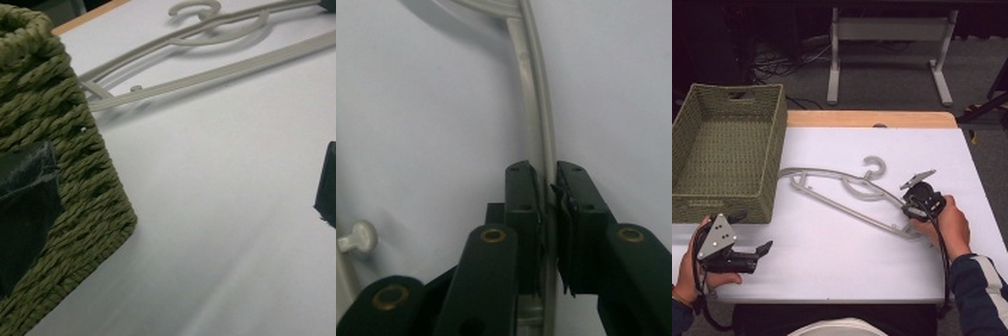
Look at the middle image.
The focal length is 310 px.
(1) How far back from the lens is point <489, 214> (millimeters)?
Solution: 85 mm.
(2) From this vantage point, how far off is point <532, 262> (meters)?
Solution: 0.076 m.
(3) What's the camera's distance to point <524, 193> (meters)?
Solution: 0.081 m.
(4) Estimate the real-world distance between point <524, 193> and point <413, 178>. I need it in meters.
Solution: 0.049 m.
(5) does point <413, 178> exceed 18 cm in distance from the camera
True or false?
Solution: False.
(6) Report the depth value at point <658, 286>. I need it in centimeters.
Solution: 5.3 cm.
